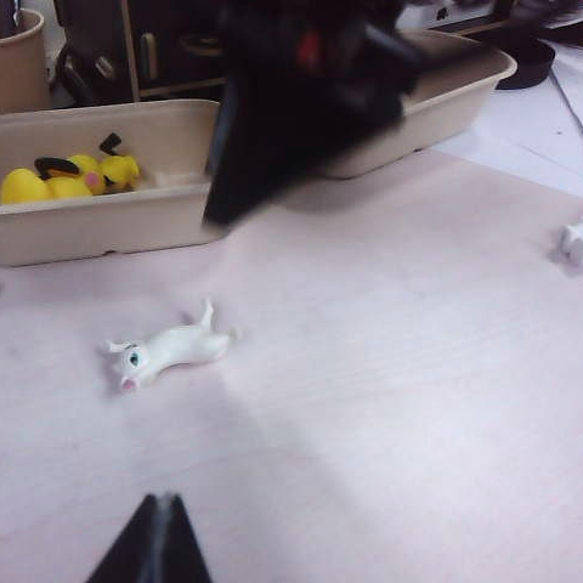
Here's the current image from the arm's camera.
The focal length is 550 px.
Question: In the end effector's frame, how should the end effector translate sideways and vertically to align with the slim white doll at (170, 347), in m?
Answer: 0.015 m left, 0.070 m down.

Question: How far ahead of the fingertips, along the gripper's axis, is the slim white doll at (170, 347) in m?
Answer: 0.150 m.

